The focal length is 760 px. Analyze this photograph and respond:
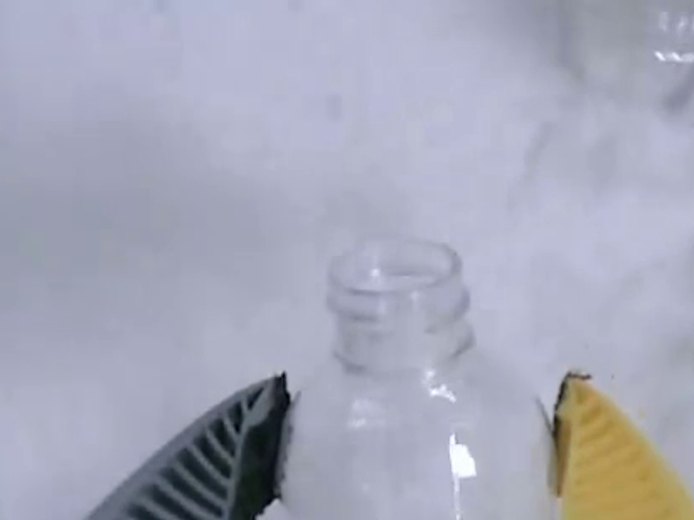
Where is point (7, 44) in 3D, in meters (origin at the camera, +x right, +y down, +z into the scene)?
(-0.086, -0.055, 0.199)

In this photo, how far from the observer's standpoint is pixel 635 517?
96 millimetres

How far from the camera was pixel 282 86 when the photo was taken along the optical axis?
0.638 feet

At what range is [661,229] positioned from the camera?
19.0 centimetres

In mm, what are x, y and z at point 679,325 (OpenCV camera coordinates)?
(85, 17, 191)

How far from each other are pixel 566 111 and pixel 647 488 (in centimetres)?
11.2

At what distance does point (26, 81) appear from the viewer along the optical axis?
0.652 feet

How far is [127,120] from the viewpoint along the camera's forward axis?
0.647ft

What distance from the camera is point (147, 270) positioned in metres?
0.199

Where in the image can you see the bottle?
(398, 300)

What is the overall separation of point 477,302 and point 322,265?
0.134 feet

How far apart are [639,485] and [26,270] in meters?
0.160

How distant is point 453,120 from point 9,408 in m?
0.137

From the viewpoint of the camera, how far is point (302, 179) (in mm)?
194

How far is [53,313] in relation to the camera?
0.657 ft
